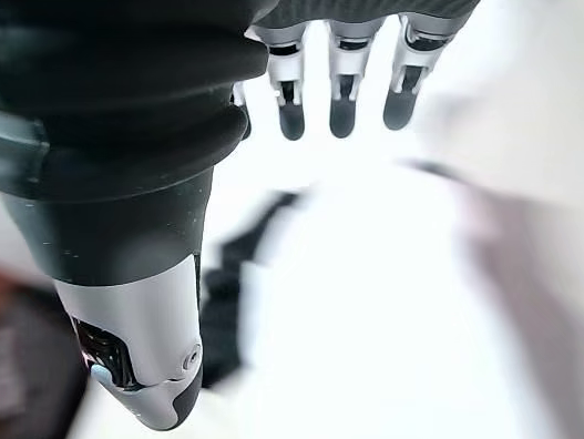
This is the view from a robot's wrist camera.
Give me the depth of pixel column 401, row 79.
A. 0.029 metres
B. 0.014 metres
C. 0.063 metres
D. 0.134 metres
D. 0.134 metres
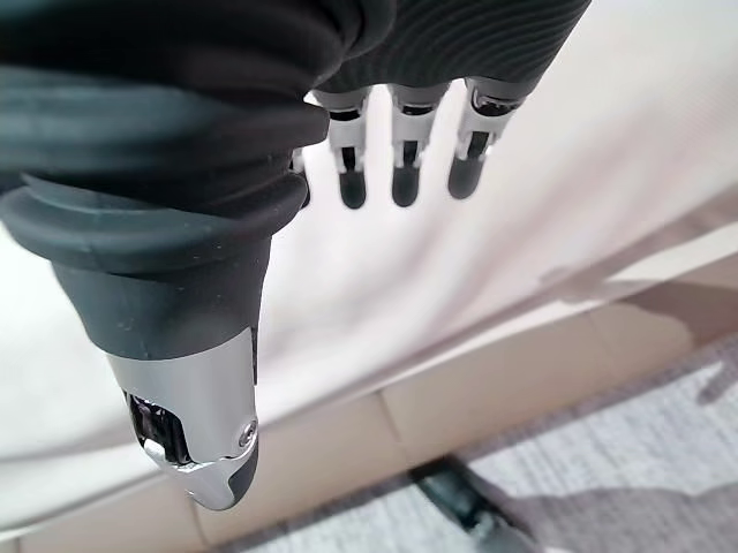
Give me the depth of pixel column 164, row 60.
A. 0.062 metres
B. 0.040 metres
B. 0.040 metres
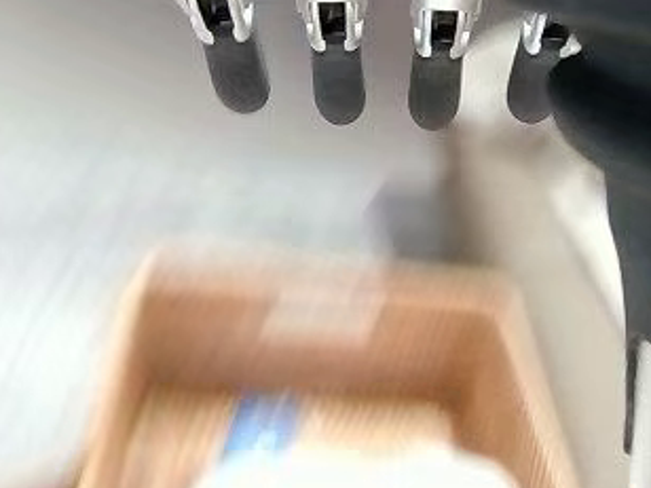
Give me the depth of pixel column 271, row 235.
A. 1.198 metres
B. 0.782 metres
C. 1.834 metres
B. 0.782 metres
